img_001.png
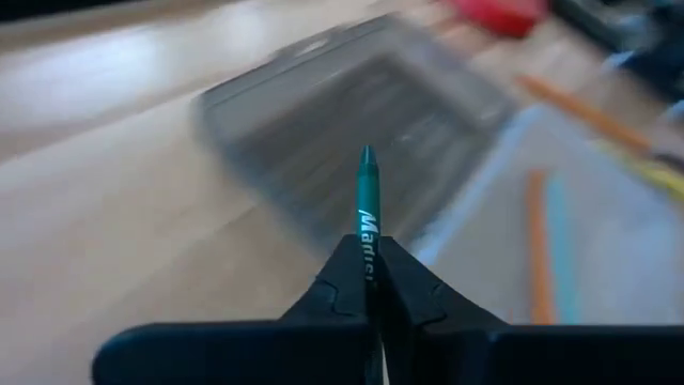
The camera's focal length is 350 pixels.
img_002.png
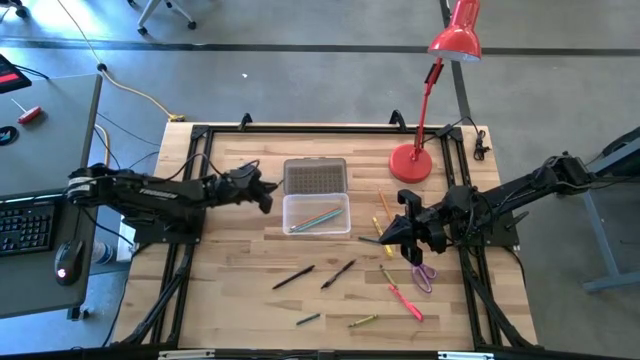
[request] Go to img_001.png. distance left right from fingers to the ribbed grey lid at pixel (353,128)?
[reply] 0.5 cm left
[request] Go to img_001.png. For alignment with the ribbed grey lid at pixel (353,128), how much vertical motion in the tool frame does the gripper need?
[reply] 1.6 cm up
